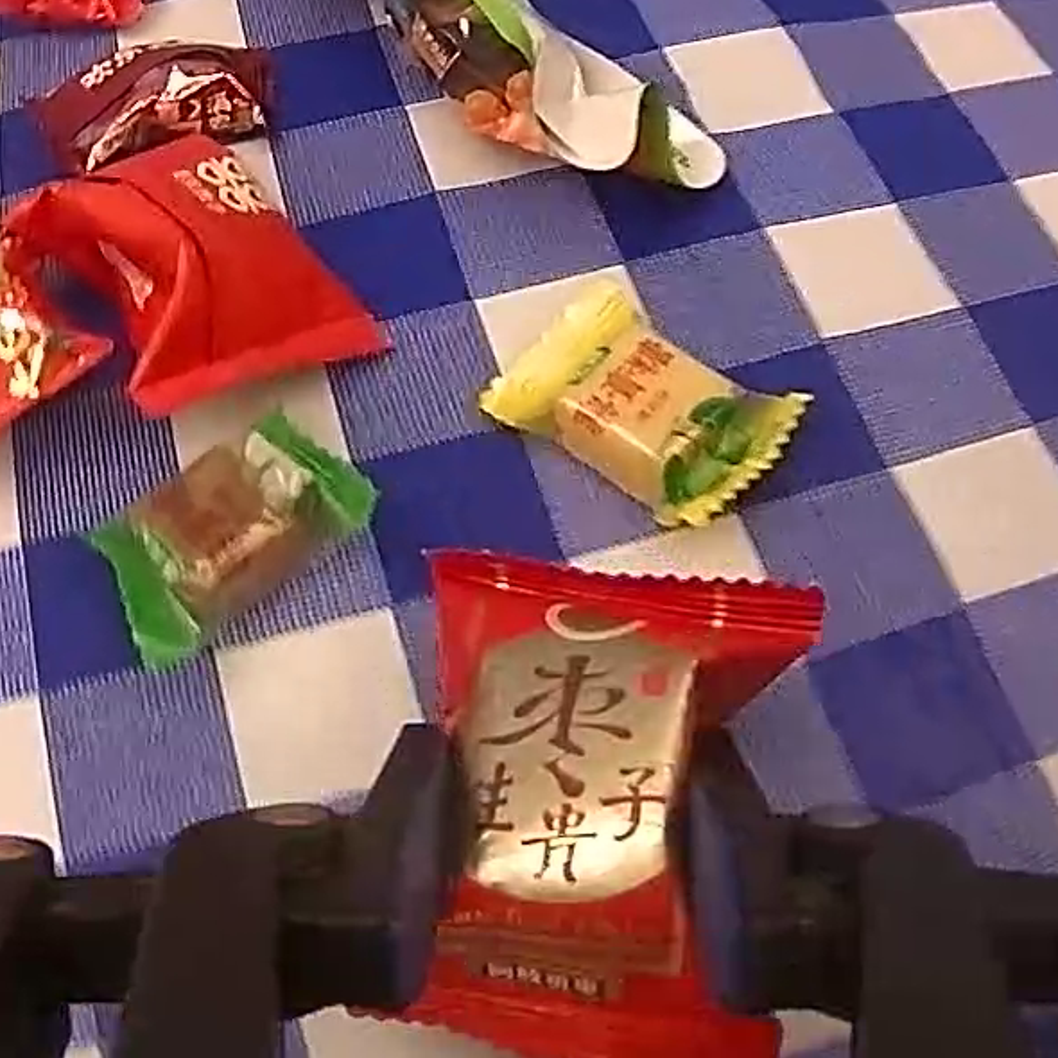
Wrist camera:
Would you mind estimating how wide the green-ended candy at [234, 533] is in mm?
23 millimeters
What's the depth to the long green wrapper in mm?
245 millimeters
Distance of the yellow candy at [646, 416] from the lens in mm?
208 millimeters
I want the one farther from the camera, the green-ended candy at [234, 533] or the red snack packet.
the green-ended candy
